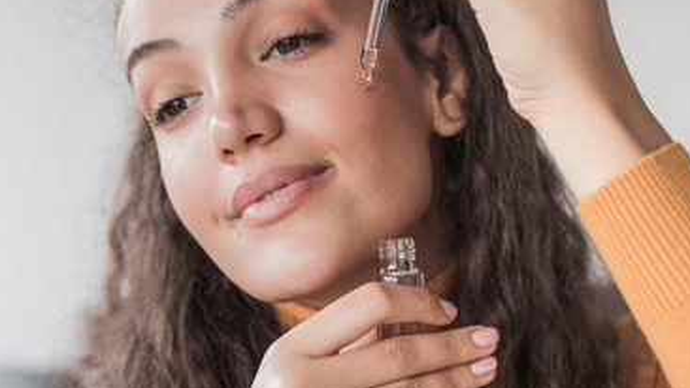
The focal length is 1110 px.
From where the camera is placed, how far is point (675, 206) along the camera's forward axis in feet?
2.50

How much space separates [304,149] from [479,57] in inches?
12.1

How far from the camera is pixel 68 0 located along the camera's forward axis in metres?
2.57

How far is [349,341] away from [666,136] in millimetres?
276

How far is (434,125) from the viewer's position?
1121 mm

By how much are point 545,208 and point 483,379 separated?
0.43 meters

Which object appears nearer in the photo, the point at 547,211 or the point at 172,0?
the point at 172,0

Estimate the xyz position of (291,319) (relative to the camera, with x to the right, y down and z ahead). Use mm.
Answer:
(-55, 130, 1147)

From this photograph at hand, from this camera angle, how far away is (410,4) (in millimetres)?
1136

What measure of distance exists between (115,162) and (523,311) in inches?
55.9

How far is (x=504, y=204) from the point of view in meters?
1.18

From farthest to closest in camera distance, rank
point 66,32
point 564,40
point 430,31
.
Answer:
point 66,32 > point 430,31 > point 564,40

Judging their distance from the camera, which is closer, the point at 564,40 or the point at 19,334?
the point at 564,40

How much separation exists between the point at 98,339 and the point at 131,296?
118 mm

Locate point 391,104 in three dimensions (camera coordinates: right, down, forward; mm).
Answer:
(42, -82, 1009)

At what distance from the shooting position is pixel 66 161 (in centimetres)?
263

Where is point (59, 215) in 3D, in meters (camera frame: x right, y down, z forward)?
(-0.67, 0.05, 2.63)

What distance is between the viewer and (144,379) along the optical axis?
1187 mm

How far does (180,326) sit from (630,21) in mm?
2083

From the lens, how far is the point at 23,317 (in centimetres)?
261

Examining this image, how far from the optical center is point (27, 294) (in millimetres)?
2618

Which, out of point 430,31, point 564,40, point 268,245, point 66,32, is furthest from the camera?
point 66,32
